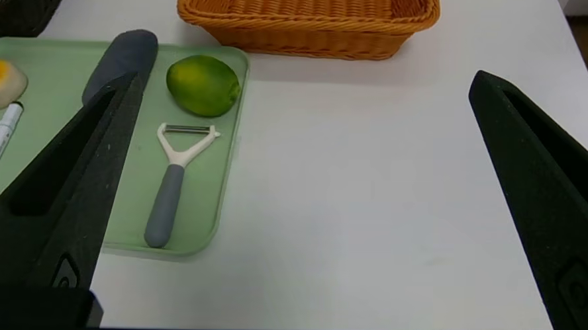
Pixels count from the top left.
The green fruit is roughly 8 centimeters across.
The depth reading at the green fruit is 46 centimeters.
